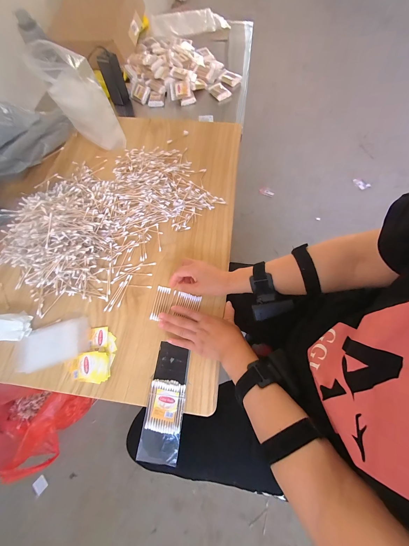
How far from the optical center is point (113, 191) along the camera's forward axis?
53.4cm

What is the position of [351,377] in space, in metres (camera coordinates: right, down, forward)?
(0.149, 0.106, 0.210)

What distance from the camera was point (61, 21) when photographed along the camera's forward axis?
0.793 meters

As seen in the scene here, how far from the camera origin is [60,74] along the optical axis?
1.478ft

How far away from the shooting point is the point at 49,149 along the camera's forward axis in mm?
584

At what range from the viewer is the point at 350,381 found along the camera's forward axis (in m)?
0.211

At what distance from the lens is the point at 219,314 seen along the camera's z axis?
16.41 inches

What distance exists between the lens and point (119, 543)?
2.302ft

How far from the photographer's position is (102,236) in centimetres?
48.5

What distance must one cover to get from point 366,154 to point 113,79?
1690mm

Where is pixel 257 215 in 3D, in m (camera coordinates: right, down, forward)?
(0.301, -0.329, 1.175)

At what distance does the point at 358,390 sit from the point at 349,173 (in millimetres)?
1851

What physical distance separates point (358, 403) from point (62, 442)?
102.3cm

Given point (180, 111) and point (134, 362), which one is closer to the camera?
point (134, 362)

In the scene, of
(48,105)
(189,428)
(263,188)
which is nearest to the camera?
(189,428)

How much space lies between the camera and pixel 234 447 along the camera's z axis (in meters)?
0.367

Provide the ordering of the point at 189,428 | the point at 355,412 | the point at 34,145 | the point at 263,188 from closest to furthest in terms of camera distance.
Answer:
the point at 355,412 → the point at 189,428 → the point at 34,145 → the point at 263,188

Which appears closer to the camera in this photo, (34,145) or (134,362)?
(134,362)

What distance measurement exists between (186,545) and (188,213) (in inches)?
43.35

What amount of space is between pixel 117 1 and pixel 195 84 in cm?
50.1

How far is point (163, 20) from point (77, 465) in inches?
78.56

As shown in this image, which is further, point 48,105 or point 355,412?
point 48,105

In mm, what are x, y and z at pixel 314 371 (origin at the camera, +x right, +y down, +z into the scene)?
(139, 125, 262)
